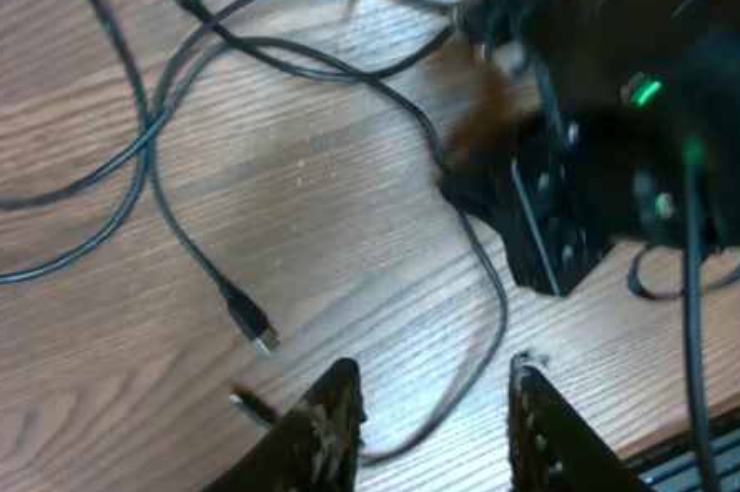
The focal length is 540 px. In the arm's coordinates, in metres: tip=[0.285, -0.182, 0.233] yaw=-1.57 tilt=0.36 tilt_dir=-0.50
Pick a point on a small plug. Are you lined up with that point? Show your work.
Small plug: pixel (248, 314)
Where the gripper would land: (372, 196)
Gap right in the picture ≈ -0.076 m
Gap up in the picture ≈ -0.072 m
Picture right, in the arm's axes = (cos(yaw), sin(yaw)) = (cos(-1.57), sin(-1.57)) = (0.001, -1.000)
Picture up, in the arm's axes = (-sin(yaw), cos(yaw)) = (1.000, 0.001)
Move = gap right * picture right + gap up * picture up = -0.076 * (0.001, -1.000) + (-0.072) * (1.000, 0.001) = (-0.072, 0.076) m
New position = tip + move = (0.285, -0.182) + (-0.072, 0.076) = (0.213, -0.106) m
Length of the move = sqrt((-0.072)^2 + 0.076^2) = 0.105 m
Lined up (within 0.02 m)? 0.105 >= 0.02, so no
